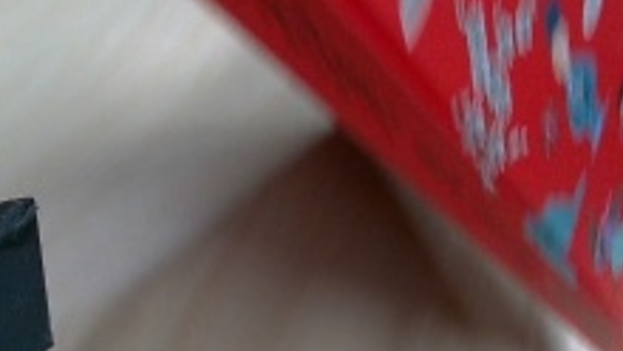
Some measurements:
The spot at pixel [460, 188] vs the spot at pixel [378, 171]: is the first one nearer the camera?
Yes.
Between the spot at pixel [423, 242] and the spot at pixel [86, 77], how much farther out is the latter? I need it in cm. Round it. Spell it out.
Six centimetres.
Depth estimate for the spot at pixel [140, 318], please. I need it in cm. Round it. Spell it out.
Twenty-one centimetres.
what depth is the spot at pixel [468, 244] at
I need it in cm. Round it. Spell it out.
Twenty-six centimetres.
